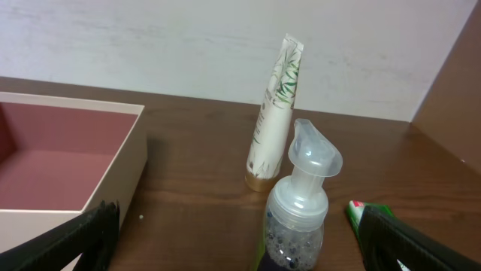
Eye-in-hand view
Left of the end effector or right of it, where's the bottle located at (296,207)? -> right
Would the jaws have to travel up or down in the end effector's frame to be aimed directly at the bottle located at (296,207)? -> down
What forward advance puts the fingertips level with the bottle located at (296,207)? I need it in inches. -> 2.3
